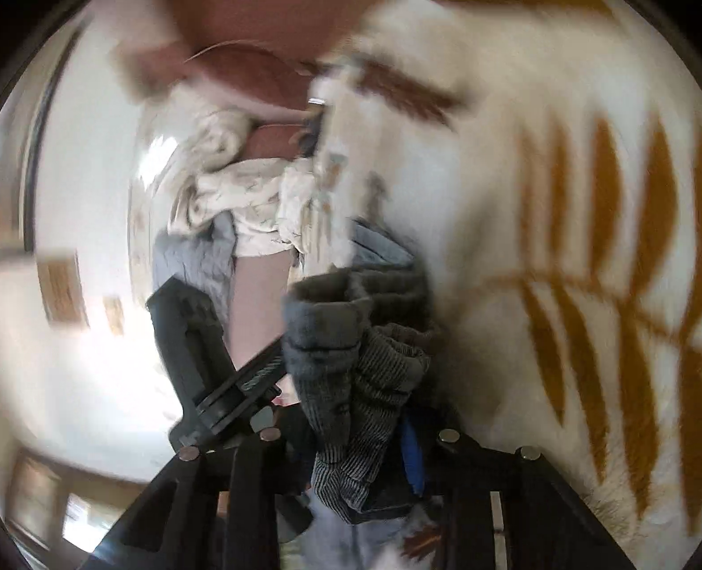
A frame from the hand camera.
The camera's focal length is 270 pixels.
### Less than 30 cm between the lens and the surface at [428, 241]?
Yes.

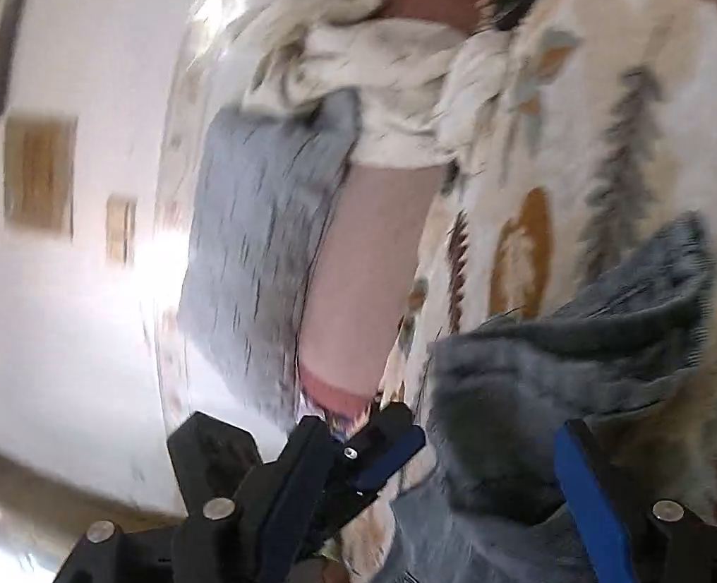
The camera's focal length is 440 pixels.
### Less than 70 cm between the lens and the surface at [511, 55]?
Yes.

